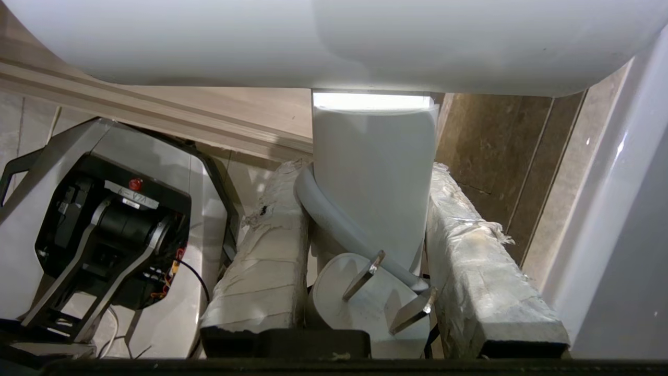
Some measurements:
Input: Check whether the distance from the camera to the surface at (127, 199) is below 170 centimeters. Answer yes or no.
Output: Yes.
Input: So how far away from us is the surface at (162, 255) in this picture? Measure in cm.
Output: About 86.3 centimeters.
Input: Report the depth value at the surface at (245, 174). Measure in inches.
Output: About 40.2 inches.
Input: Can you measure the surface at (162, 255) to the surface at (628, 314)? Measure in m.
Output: About 0.957 meters.
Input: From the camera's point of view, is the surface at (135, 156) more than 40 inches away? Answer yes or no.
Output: No.
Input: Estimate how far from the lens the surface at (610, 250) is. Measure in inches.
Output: About 19.4 inches.
